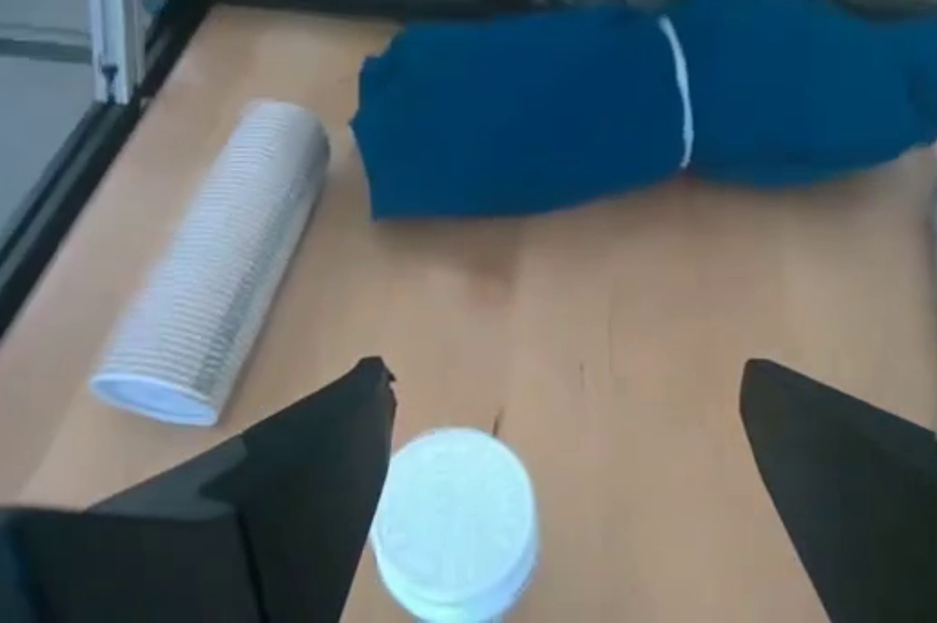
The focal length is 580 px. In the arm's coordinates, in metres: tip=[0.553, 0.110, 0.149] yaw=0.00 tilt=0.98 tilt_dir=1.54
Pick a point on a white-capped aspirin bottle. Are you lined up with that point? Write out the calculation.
White-capped aspirin bottle: at (455, 518)
Spot straight below the gripper: (531, 561)
Error right in the image ~ -0.024 m
Error up in the image ~ -0.008 m (measured parallel to the ground, though from here the point appears above the landing spot)
Image right, in the arm's axes = (cos(yaw), sin(yaw)) = (cos(0.00), sin(0.00)) = (1.000, 0.000)
Image up, in the arm's axes = (-sin(yaw), cos(yaw)) = (0.000, 1.000)
Move = error right * image right + error up * image up = -0.024 * (1.000, 0.000) + (-0.008) * (0.000, 1.000) = (-0.024, -0.008) m
New position = tip + move = (0.553, 0.110) + (-0.024, -0.008) = (0.529, 0.102) m
Length of the move = sqrt((-0.024)**2 + (-0.008)**2) = 0.025 m
Lined up (within 0.02 m)? 0.025 >= 0.02, so no
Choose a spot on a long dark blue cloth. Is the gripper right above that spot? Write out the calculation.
Long dark blue cloth: at (669, 89)
Spot straight below the gripper: (531, 561)
Error right in the image ~ 0.070 m
Error up in the image ~ 0.212 m
Image right, in the arm's axes = (cos(yaw), sin(yaw)) = (cos(0.00), sin(0.00)) = (1.000, 0.000)
Image up, in the arm's axes = (-sin(yaw), cos(yaw)) = (0.000, 1.000)
Move = error right * image right + error up * image up = 0.070 * (1.000, 0.000) + 0.212 * (0.000, 1.000) = (0.070, 0.212) m
New position = tip + move = (0.553, 0.110) + (0.070, 0.212) = (0.623, 0.322) m
Length of the move = sqrt(0.070**2 + 0.212**2) = 0.223 m
Lined up (within 0.02 m)? 0.223 >= 0.02, so no
